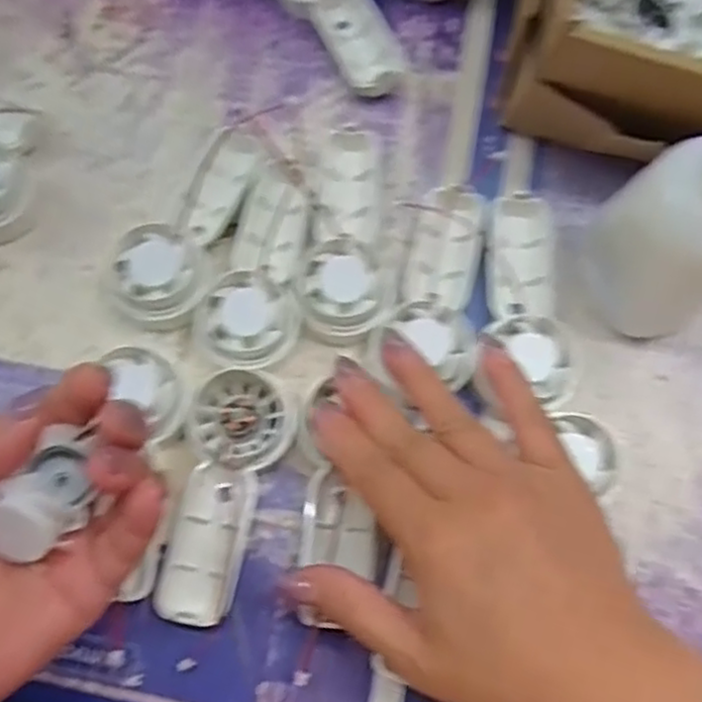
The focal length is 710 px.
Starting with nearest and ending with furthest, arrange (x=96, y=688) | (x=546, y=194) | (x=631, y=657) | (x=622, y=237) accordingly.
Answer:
(x=631, y=657) < (x=96, y=688) < (x=622, y=237) < (x=546, y=194)

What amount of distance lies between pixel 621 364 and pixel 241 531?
0.204 meters

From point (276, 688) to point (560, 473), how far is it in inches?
5.93

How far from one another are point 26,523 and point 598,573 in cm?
19.1

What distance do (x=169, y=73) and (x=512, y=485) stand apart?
30.1cm

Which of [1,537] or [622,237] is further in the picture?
[622,237]

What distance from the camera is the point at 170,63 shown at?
0.409 meters

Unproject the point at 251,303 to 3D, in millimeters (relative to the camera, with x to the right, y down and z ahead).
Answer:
(-46, -22, 329)

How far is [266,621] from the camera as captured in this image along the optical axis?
0.302 metres

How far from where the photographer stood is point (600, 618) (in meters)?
0.229

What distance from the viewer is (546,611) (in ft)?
0.750

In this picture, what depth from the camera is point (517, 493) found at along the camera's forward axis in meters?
0.249

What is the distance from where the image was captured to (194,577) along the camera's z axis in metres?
0.302

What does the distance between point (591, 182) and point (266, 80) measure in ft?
0.609

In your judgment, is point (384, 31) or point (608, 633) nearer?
point (608, 633)

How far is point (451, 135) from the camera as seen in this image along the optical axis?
389mm

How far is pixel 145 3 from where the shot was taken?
1.383 feet

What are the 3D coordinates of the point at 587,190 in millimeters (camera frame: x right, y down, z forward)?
(123, -83, 375)

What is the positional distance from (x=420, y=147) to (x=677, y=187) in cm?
14.2

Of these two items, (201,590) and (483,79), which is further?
(483,79)

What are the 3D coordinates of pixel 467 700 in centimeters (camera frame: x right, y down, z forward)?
(3.9, 11.7, 23.0)

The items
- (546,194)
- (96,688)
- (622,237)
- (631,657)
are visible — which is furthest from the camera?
(546,194)

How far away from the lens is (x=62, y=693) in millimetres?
285
